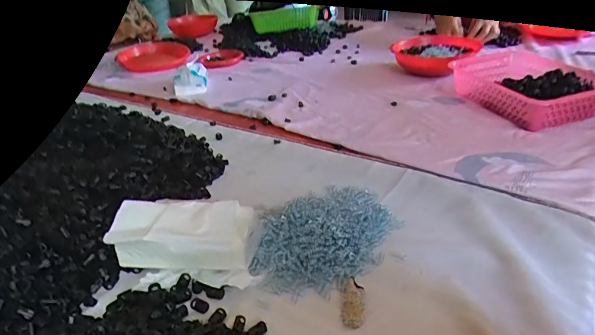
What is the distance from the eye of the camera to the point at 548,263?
0.501 meters

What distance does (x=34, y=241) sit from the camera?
493 mm

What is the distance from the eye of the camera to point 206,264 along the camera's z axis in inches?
19.07

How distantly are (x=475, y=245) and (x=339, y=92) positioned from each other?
53.9 centimetres

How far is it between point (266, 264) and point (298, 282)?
0.050 meters

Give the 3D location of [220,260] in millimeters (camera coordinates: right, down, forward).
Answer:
(-90, 109, 476)

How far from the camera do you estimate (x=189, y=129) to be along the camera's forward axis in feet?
2.836

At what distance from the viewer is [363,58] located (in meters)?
1.166

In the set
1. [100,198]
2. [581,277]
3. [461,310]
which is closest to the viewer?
[461,310]

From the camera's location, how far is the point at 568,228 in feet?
1.845

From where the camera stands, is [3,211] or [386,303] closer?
[386,303]

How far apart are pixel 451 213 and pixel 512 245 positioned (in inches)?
3.53

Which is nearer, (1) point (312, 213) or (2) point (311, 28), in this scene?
(1) point (312, 213)

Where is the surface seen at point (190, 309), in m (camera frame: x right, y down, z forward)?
(-0.119, 0.159, 0.454)

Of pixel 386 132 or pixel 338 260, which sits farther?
pixel 386 132

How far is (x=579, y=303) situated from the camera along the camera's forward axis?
446 millimetres

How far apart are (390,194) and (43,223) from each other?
0.485 meters

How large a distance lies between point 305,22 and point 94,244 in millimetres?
988

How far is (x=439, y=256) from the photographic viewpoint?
0.519 m

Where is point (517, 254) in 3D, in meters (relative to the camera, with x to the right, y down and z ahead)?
(0.280, 0.110, 0.515)

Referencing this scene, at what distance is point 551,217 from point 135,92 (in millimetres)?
1031

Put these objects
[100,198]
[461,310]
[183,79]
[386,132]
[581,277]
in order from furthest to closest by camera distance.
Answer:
1. [183,79]
2. [386,132]
3. [100,198]
4. [581,277]
5. [461,310]

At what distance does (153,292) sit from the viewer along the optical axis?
0.460m
